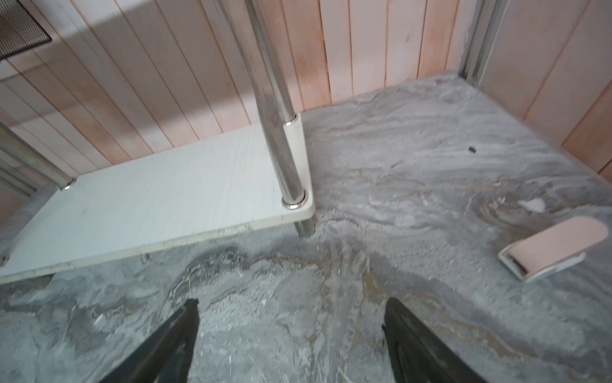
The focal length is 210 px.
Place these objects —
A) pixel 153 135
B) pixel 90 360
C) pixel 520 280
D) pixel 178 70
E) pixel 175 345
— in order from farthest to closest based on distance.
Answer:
1. pixel 153 135
2. pixel 178 70
3. pixel 90 360
4. pixel 520 280
5. pixel 175 345

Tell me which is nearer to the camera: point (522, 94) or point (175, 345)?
point (175, 345)

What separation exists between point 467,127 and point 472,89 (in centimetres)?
11.3

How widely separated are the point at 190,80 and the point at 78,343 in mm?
460

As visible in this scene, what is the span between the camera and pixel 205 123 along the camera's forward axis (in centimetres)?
53.4

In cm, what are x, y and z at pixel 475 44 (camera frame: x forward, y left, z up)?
(39.0, -33.3, 24.6)

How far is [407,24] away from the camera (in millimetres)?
394

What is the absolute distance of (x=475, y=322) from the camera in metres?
0.191

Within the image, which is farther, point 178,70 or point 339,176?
point 178,70

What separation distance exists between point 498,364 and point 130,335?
0.391m

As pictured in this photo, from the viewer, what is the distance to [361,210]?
0.297 metres

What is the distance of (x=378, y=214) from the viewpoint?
285 mm

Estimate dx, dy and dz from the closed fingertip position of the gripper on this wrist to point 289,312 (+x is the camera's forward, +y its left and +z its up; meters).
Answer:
(0.145, 0.006, -0.078)

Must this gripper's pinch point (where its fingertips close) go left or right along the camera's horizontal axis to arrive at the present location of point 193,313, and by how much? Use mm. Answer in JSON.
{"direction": "left", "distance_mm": 39}

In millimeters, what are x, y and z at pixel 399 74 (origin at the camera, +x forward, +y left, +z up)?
(448, -223, 223)

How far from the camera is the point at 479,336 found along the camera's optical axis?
185mm

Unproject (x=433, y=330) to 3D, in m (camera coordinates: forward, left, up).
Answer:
(0.195, -0.128, -0.121)

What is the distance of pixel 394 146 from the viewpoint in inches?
14.08

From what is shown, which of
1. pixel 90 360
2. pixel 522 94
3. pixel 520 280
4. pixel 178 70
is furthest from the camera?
pixel 178 70

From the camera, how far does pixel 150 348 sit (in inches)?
2.44

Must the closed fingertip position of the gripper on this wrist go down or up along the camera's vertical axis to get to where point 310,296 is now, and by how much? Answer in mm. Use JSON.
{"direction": "down", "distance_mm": 64}

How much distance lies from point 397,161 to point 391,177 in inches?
1.40

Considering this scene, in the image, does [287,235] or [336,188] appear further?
[336,188]

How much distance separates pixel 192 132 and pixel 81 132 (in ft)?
0.968

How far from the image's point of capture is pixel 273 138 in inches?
7.36

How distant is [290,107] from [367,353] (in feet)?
1.010

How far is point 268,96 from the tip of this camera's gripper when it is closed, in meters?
0.138
